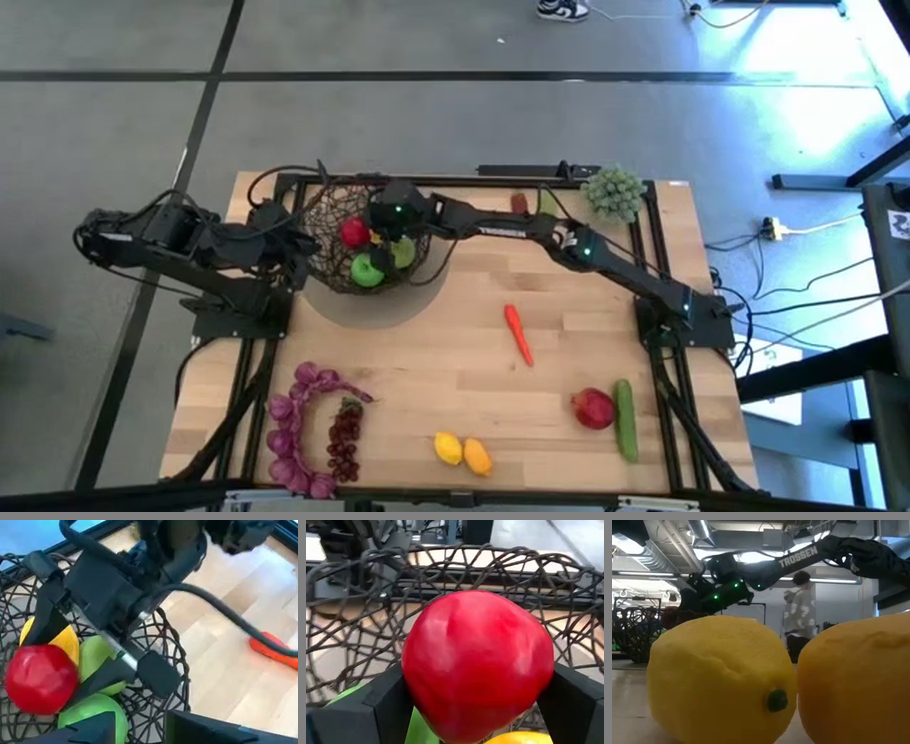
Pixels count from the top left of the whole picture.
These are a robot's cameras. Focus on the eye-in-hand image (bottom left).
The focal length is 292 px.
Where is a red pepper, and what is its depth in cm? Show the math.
Position in the image: (39, 678)
Endpoints: (20, 708), (60, 648)
Size in the image = √((60 − 20)² + (708 − 648)²) = 72 px
Real size ≈ 6.8 cm
Depth = focal length × real size ÷ size in the image = 292 × 6.8 ÷ 72 = 27.6 cm
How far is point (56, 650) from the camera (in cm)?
28.0
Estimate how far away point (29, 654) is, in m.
0.27
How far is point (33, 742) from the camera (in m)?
0.06
